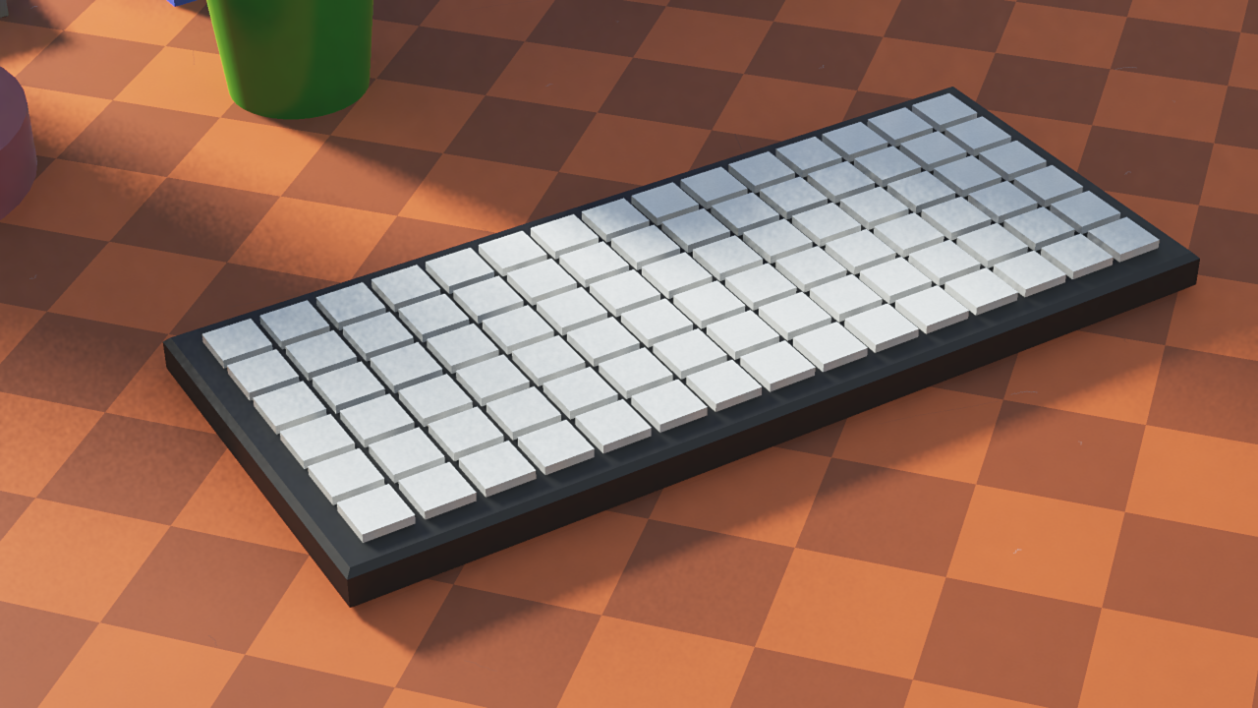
In this image, the depth of the keyboard seen at <658, 334> is roughly 746 millimeters.
The distance of the keyboard seen at <658, 334> from the spot at pixel <1010, 344> is about 109 millimeters.
The actual distance between the spot at pixel <228, 434> and the spot at pixel <606, 308> is close to 124 millimeters.
Going straight from the spot at pixel <710, 267> to the spot at pixel <396, 448> covers 131 millimeters.
The distance between the lens and the spot at pixel <396, 448> is 701 millimeters.
Going straight from the spot at pixel <1000, 326> to the spot at pixel <810, 380> covers 66 millimeters.
From the viewpoint of this photo, the spot at pixel <710, 267> is 778 millimeters away.
